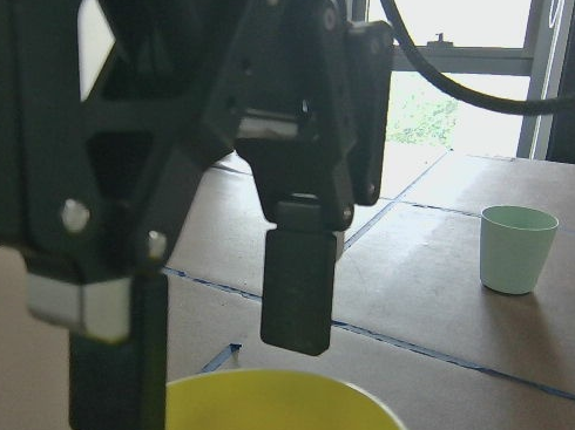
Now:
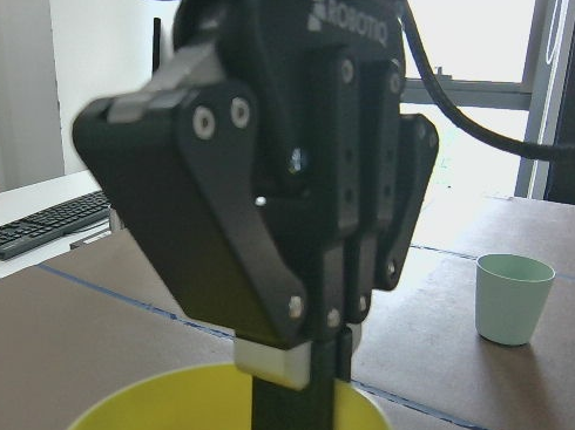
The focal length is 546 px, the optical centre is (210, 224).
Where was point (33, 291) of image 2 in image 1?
hidden
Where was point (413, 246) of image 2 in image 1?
[416, 205]
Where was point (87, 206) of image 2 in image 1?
hidden
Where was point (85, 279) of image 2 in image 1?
hidden
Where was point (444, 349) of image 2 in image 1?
[449, 299]
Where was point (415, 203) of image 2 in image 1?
moved
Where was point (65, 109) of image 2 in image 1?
hidden
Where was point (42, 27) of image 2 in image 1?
out of view
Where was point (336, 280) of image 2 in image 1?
moved
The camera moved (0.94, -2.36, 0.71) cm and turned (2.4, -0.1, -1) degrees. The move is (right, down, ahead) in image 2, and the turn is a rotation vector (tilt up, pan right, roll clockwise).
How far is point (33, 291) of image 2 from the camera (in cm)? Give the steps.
In image 1: hidden, so can't triangulate
Depth by eye ≈ 72.9 cm
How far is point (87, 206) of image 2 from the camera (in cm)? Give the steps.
In image 1: hidden, so can't triangulate
Depth by eye ≈ 132.6 cm
